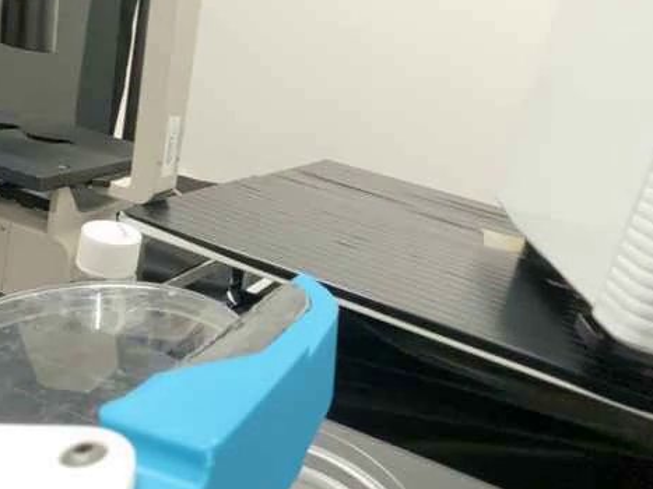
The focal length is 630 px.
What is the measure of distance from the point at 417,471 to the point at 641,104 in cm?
27.0

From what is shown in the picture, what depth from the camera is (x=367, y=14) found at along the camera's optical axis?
108.1 cm

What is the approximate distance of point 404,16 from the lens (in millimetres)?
1065

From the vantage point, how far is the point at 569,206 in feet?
1.606

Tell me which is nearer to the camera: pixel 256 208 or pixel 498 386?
pixel 256 208

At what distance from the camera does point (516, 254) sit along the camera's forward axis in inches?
28.07

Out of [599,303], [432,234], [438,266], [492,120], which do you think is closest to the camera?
[599,303]

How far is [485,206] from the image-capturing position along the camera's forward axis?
1.018m

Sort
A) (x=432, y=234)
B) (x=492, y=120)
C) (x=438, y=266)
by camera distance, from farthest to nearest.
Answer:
(x=492, y=120)
(x=432, y=234)
(x=438, y=266)

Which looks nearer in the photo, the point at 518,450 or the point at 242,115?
the point at 518,450

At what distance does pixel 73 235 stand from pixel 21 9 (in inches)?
7.12

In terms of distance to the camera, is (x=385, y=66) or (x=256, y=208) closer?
(x=256, y=208)

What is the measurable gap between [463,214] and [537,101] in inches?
9.28

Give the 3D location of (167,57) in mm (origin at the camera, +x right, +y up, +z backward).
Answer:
(-128, 150, -497)

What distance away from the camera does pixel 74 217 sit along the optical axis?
1.685 ft

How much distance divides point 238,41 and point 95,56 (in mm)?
277

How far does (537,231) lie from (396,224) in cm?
19.4

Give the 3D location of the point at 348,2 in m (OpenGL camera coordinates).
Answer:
(0.038, 0.417, -1.085)

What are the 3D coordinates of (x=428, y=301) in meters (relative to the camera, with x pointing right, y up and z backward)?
(0.076, -0.042, -0.476)

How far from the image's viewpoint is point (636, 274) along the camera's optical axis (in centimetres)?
35.0

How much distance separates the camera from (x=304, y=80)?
113.9cm

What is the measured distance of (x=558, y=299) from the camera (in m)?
0.579

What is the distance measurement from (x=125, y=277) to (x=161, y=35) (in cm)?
20.0
